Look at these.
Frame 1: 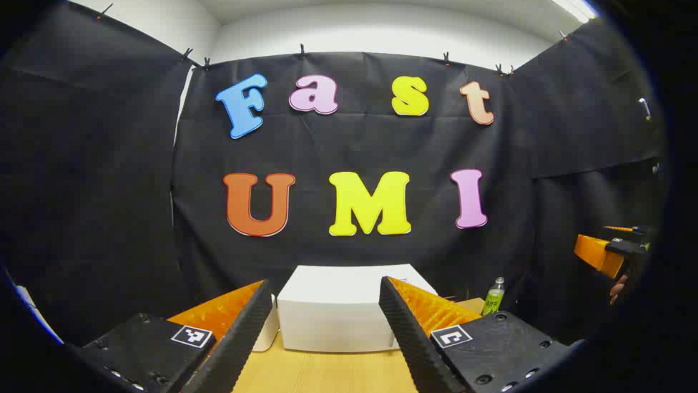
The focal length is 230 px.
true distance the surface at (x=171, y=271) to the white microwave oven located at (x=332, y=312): 29.8in
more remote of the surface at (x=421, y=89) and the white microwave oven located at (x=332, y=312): the surface at (x=421, y=89)
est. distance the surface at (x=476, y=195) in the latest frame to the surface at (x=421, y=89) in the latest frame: 24.2in
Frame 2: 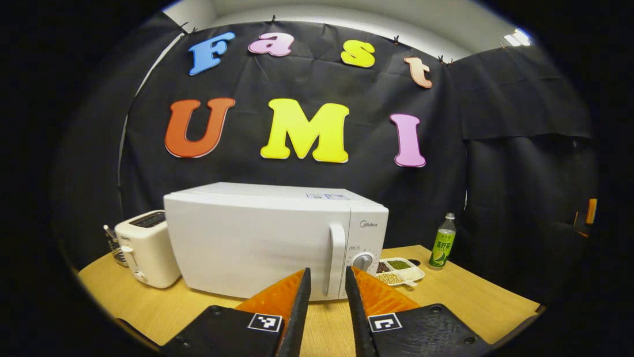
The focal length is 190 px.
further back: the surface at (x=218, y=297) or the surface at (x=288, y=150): the surface at (x=288, y=150)
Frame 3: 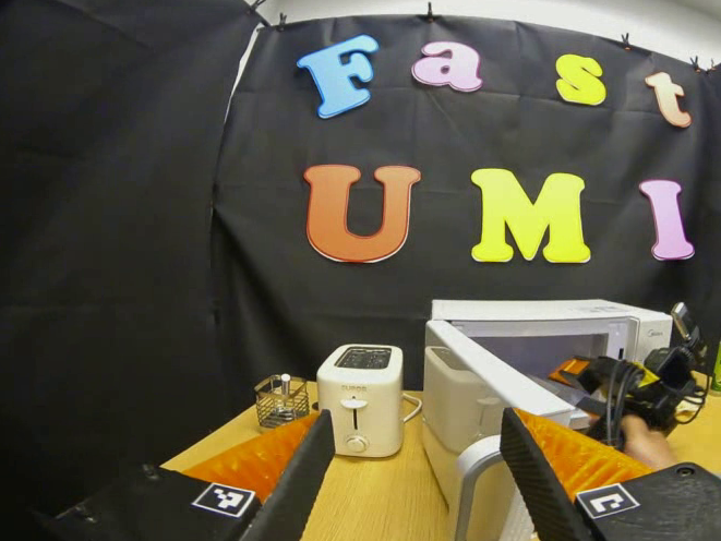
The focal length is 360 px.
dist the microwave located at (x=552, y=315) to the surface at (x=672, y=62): 54.5in
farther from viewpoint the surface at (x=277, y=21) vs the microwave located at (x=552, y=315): the surface at (x=277, y=21)
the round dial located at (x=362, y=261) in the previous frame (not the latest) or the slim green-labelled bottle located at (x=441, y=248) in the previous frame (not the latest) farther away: the slim green-labelled bottle
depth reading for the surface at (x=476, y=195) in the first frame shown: 36.2in
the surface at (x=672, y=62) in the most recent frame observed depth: 27.5in
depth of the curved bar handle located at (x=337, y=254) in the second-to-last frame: 10.4in
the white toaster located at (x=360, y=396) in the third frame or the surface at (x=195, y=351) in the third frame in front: the white toaster located at (x=360, y=396) in the third frame
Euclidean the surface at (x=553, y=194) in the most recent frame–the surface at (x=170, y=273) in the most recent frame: 39.2in
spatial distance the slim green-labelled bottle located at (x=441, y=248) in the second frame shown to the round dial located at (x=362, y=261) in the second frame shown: 11.9in
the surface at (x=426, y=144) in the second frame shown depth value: 30.1in
